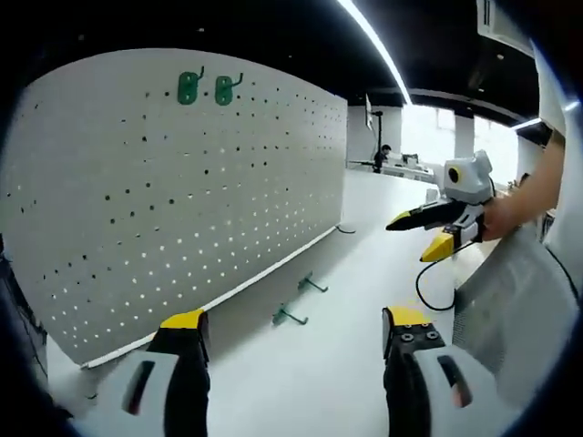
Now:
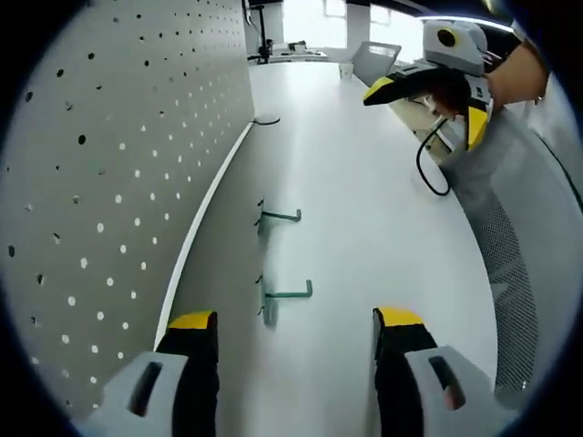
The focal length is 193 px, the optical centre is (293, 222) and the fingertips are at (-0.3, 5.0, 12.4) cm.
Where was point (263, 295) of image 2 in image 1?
[280, 311]
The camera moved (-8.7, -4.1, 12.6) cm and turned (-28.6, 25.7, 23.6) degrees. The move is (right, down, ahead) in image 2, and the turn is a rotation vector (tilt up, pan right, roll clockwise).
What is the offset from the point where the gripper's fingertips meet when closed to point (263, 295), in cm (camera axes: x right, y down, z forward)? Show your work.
Match in image 1: (280, 311)
Lens distortion: too large to triangulate
Estimated depth ≈ 14.3 cm
Right of the camera ≈ -2.3 cm
Down from the camera ≈ 5.7 cm
From the fingertips = (right, down, depth) − fingertips = (-2.3, 5.7, 14.3) − (-0.3, 5.0, 12.4) = (-2.0, 0.7, 1.9) cm
If I closed now, would that point be between the fingertips? no
